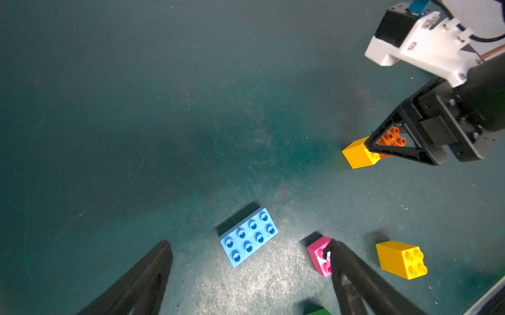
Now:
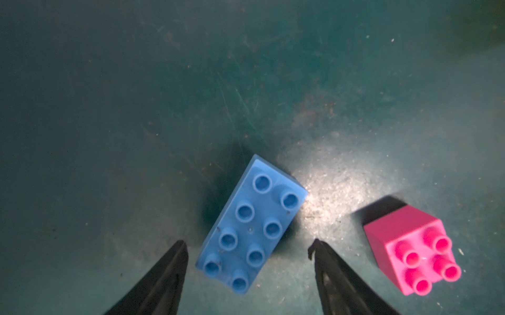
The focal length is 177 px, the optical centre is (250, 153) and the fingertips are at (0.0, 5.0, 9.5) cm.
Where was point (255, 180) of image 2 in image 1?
[262, 216]
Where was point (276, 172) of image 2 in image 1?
[269, 216]
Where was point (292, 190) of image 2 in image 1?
[273, 226]
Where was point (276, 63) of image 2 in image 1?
[267, 171]
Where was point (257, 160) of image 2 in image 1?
[264, 208]
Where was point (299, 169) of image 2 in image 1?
[277, 218]
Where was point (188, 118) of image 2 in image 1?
[230, 192]
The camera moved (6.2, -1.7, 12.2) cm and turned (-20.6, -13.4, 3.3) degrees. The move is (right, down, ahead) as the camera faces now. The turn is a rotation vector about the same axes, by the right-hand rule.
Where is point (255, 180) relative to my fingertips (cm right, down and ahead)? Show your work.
Match in image 1: (262, 216)
Lens distortion: small
Corrected for the turn = (262, 216) rotated by (20.6, 13.4, -3.3) degrees = (305, 149)
Shift in x = 305 - 255 = 50 px
Pixels from centre = 305 - 250 = 55 px
Depth = (focal length * move right - pixels from centre * move ahead) / shift = (177 * 6.2 - 55 * 12.2) / 50 = (1097.4 - 671) / 50 = 426.4 / 50 = 8.5 cm
Right of the camera = (x - centre x) * depth / focal length = (255 - 250) * 8.5 / 177 = 0.2 cm
Down from the camera = (y - centre y) * depth / focal length = (180 - 153) * 8.5 / 177 = 1.3 cm
From the fingertips = (right, down, depth) - fingertips = (0.2, 1.3, 8.5) - (0.0, 5.0, 9.5) = (0.2, -3.7, -1.0) cm
Between the fingers? no
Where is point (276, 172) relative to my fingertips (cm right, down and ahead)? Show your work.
Match in image 1: (269, 216)
Lens distortion: small
Corrected for the turn = (269, 216) rotated by (20.6, 13.4, -3.3) degrees = (313, 149)
Shift in x = 313 - 276 = 37 px
Pixels from centre = 313 - 250 = 63 px
Depth = (focal length * move right - pixels from centre * move ahead) / shift = (177 * 6.2 - 63 * 12.2) / 37 = (1097.4 - 768.6) / 37 = 328.8 / 37 = 8.9 cm
Right of the camera = (x - centre x) * depth / focal length = (276 - 250) * 8.9 / 177 = 1.3 cm
Down from the camera = (y - centre y) * depth / focal length = (172 - 153) * 8.9 / 177 = 1.0 cm
From the fingertips = (right, down, depth) - fingertips = (1.3, 1.0, 8.9) - (0.0, 5.0, 9.5) = (1.3, -4.0, -0.6) cm
Between the fingers? no
